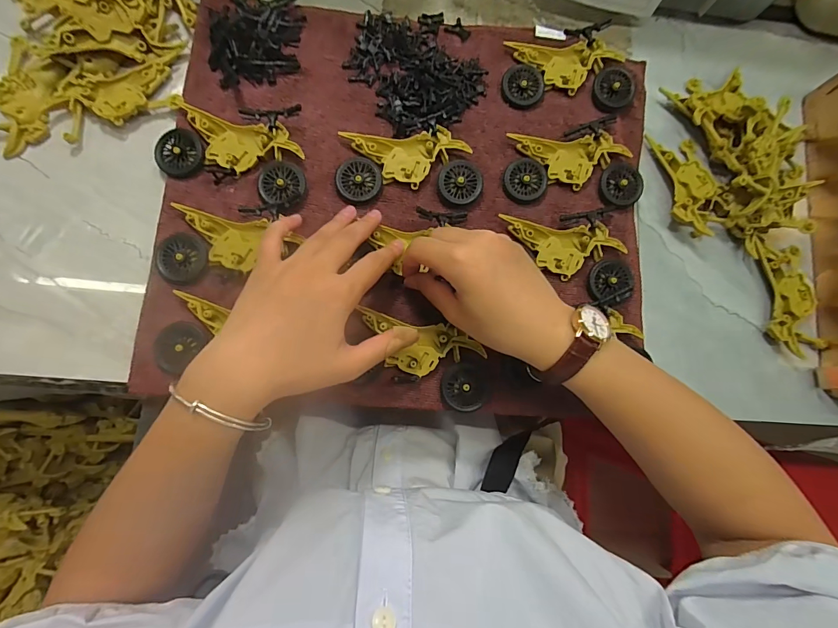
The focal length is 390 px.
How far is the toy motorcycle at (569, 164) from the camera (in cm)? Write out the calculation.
Edge pixels: (520, 153), (629, 149)
True size ~ 9.3 cm
Size in the image = sqrt((629 - 520)**2 + (153 - 149)**2) = 109 px
Depth = focal length * true size / size in the image = 390 * 9.3 / 109 = 33.3 cm
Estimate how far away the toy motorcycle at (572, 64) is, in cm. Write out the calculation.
Edge pixels: (503, 42), (626, 59)
True size ~ 11.2 cm
Size in the image = sqrt((626 - 503)**2 + (59 - 42)**2) = 124 px
Depth = focal length * true size / size in the image = 390 * 11.2 / 124 = 35.2 cm
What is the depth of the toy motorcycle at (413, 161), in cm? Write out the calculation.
Edge pixels: (353, 149), (467, 144)
True size ~ 9.4 cm
Size in the image = sqrt((467 - 353)**2 + (149 - 144)**2) = 114 px
Depth = focal length * true size / size in the image = 390 * 9.4 / 114 = 32.2 cm
